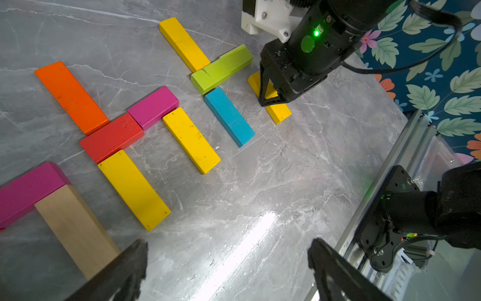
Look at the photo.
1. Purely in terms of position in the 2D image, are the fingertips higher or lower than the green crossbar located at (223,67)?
In the 2D image, the fingertips appear lower than the green crossbar located at (223,67).
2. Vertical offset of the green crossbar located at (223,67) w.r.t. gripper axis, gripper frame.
3.1 inches up in the wrist view.
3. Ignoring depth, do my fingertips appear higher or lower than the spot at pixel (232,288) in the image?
The fingertips are higher in the image.
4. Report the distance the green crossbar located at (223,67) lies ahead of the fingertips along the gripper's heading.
9.4 inches.
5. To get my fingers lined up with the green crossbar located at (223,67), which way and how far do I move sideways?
It's 0.6 inches to the left.
